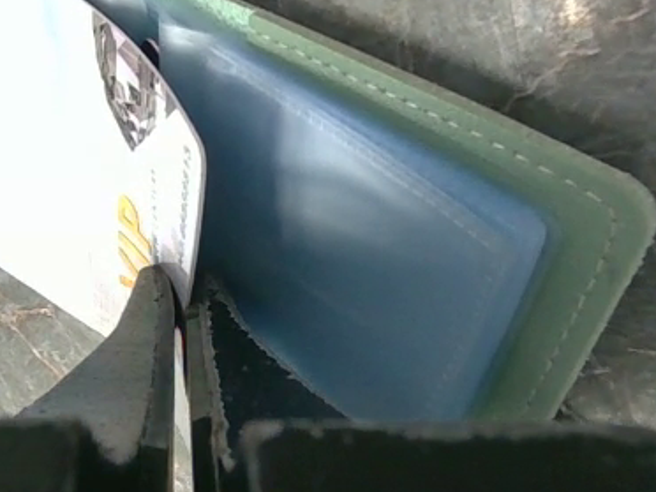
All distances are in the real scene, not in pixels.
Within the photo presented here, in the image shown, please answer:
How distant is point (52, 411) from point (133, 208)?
0.230ft

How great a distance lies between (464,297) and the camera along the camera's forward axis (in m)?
0.108

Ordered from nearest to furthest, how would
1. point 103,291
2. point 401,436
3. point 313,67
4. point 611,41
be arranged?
point 401,436
point 611,41
point 313,67
point 103,291

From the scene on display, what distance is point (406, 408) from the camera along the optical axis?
12.4 cm

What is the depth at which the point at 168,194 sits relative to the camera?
12.9 cm

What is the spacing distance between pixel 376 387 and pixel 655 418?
39mm

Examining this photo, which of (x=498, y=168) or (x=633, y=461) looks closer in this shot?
(x=633, y=461)

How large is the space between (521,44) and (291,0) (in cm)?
3.4

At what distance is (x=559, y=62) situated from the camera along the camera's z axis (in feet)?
0.297

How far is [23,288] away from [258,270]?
4.57 inches

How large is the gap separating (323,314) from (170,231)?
31mm

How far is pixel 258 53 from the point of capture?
114 mm

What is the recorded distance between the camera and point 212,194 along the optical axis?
0.131 m

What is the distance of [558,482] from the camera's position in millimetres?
36

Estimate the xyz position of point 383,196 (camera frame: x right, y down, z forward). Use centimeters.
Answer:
(0.7, -0.7, 10.9)

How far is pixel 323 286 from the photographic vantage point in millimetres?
123

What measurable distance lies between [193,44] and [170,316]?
0.142ft

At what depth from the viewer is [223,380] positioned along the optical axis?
0.295 ft

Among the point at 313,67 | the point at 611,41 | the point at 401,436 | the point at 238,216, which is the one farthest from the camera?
the point at 238,216

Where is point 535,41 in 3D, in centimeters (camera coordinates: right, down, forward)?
(2.3, -2.4, 9.1)

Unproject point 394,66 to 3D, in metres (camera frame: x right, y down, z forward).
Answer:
(0.008, -0.024, 0.103)

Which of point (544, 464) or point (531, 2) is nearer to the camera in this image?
point (544, 464)
